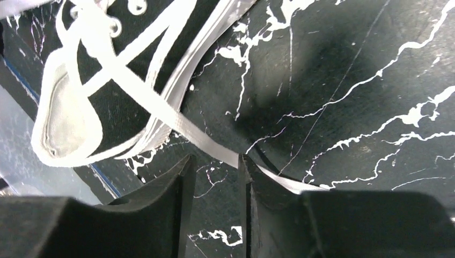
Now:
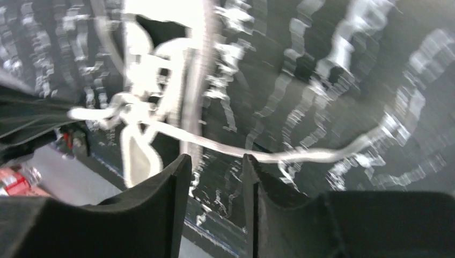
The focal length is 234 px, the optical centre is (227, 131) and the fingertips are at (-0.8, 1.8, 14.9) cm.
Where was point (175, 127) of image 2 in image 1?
[149, 87]
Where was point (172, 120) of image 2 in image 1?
[147, 71]
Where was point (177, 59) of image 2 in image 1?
out of view
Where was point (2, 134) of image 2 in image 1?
out of view
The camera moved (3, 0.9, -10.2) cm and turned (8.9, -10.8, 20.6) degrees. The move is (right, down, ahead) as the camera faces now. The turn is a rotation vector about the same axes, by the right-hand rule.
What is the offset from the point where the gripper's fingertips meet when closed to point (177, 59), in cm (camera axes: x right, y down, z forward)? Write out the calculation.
Match in image 1: out of view, so can't triangulate
Depth by eye ≈ 20.6 cm
Right of the camera = (x - centre x) * depth / focal length = (177 - 227) * 20.6 / 234 = -4.4 cm
Down from the camera = (y - centre y) * depth / focal length = (59 - 131) * 20.6 / 234 = -6.3 cm
Offset = (right, down, depth) - fingertips = (-4.4, -6.3, 20.6) - (-0.8, 1.8, 14.9) = (-3.6, -8.1, 5.7) cm
Between the fingers? no
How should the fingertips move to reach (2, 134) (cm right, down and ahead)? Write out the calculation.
Match in image 1: out of view, so can't triangulate
Depth by eye ≈ 20.8 cm
Right of the camera ≈ -20.4 cm
Down from the camera ≈ 0.2 cm
Offset = (right, down, depth) - fingertips = (-20.4, 0.2, 20.8) - (-0.8, 1.8, 14.9) = (-19.6, -1.6, 5.9) cm
Between the fingers? no
